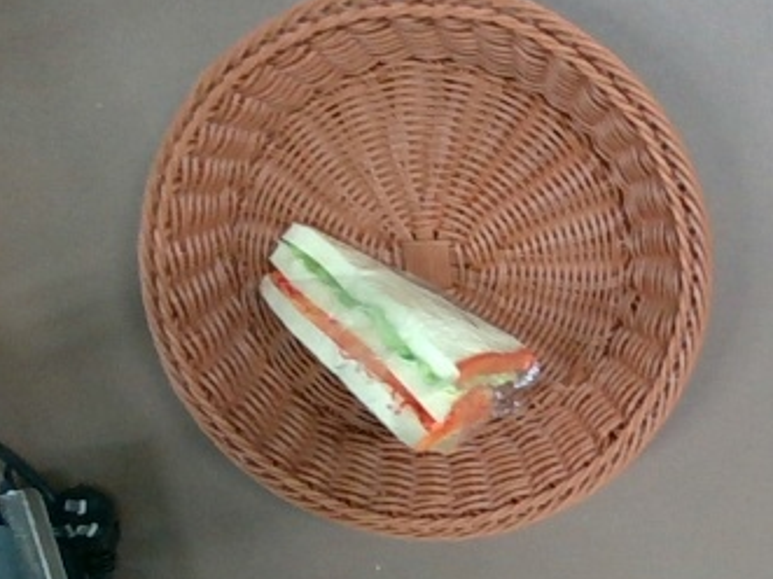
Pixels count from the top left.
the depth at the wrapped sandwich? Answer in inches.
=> About 16.3 inches.
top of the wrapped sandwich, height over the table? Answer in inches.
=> About 5.1 inches.
